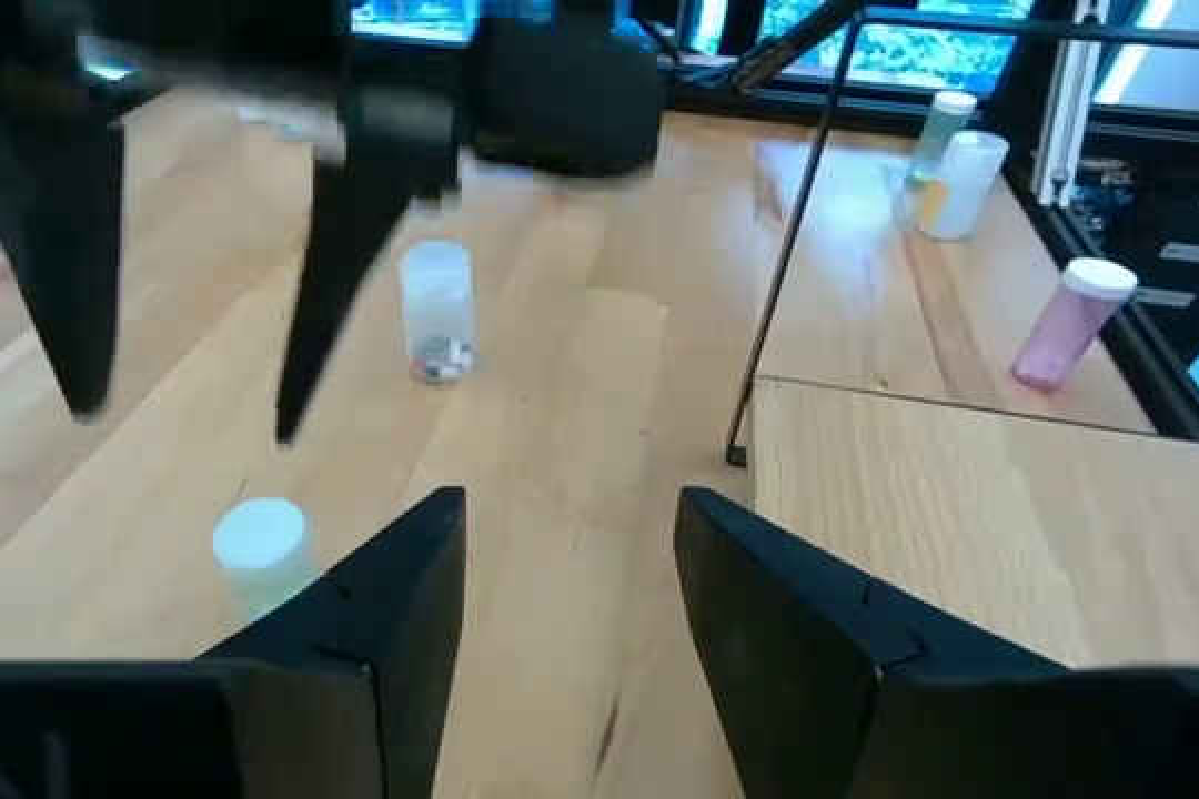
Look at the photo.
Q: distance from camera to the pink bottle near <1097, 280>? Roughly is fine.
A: The pink bottle near <1097, 280> has a depth from the camera of 32 cm.
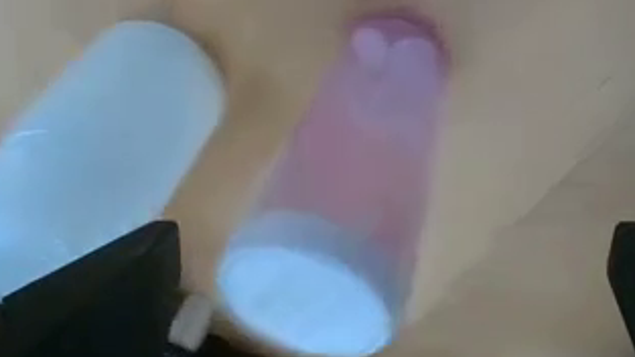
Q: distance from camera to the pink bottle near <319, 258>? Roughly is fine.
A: The pink bottle near <319, 258> has a depth from the camera of 8 cm.
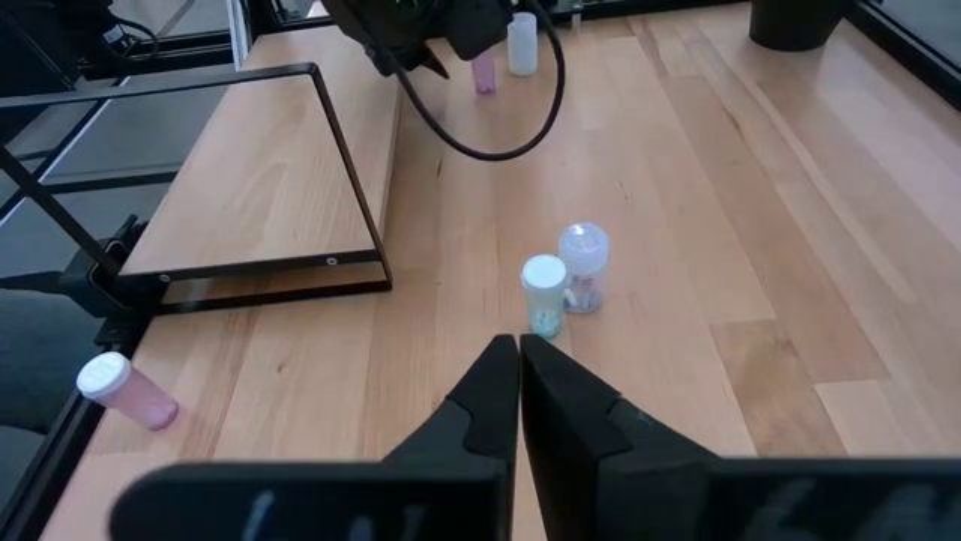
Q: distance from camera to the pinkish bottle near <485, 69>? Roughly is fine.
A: The pinkish bottle near <485, 69> has a depth from the camera of 54 cm.
